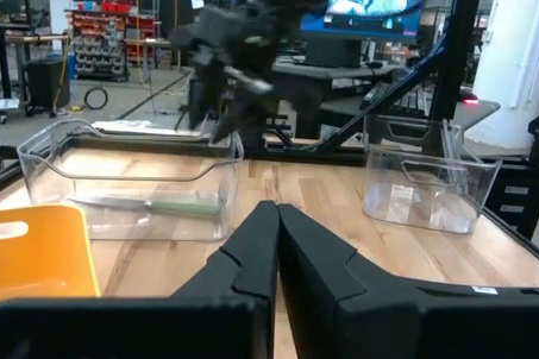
Measured at the fingertips, my distance to the pale green utensil at [169, 206] is 33.7 cm.
